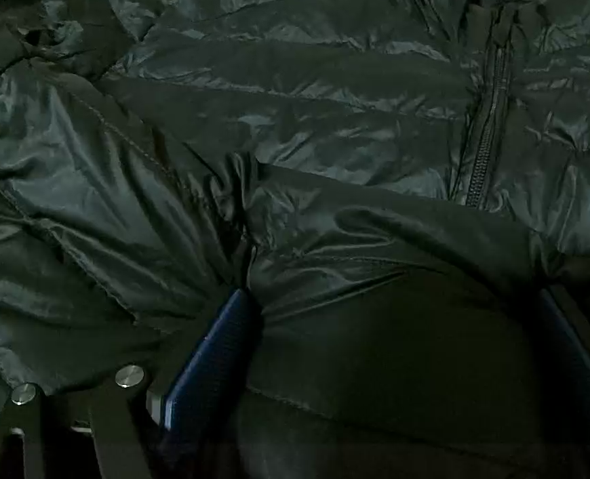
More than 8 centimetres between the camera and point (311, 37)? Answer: Yes.
